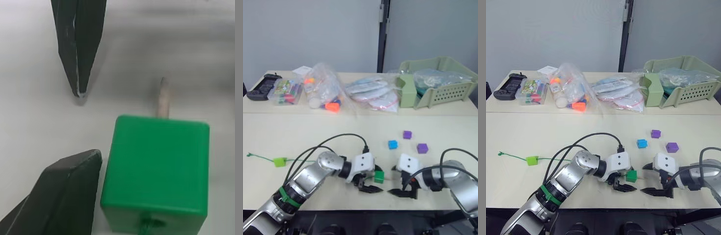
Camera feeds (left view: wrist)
How far apart are the dark green cube seen at x=156, y=173 and the spot at x=48, y=138 in real space, point to point? Use inches. Just the number.
=> 2.2
Find the distance between the dark green cube seen at x=156, y=173 and the camera. Use inches. Just the number.
=> 3.2
Where along the depth axis is the spot at x=113, y=156, counting from the camera? Use inches. Just the number.
=> 3.4
Checking: how far is the spot at x=187, y=4 from my camera right now? Use inches. Just the number.
=> 6.7
Along the viewing direction, how far away is the spot at x=205, y=213? Use inches. Just the number.
=> 2.9
What's the camera depth reading for the spot at x=48, y=138? Use inches. Just the number.
=> 4.8
